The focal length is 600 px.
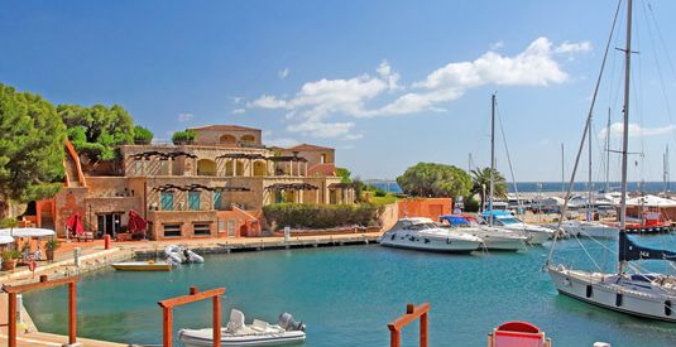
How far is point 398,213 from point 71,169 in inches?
1292

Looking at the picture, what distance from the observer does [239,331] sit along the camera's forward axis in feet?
66.8

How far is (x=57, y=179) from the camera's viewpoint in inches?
2041

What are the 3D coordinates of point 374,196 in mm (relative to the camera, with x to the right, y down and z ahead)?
(4171, 2606, 68432)

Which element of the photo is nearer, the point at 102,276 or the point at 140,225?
the point at 102,276

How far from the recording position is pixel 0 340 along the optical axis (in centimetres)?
1757

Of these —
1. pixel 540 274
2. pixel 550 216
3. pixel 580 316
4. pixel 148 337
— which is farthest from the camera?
pixel 550 216

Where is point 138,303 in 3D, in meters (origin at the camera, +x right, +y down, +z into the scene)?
(-9.41, 6.14, 28.13)

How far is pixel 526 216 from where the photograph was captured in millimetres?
79275

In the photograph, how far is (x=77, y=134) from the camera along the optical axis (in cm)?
6224

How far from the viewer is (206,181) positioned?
5429cm

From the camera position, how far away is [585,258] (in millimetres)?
48083

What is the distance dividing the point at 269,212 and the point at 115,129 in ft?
79.7

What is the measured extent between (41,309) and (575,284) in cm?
2450

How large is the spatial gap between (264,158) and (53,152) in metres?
21.9

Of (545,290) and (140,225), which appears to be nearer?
(545,290)

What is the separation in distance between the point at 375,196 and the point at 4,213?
3858 cm

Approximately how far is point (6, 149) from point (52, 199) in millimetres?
9490

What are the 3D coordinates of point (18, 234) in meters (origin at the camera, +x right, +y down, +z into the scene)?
(-17.34, 3.30, 32.41)

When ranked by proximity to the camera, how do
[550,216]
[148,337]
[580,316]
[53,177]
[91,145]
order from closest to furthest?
[148,337]
[580,316]
[53,177]
[91,145]
[550,216]

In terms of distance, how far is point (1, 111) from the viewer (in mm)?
41455

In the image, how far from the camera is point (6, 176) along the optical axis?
131ft

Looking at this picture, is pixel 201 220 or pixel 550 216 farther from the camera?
pixel 550 216
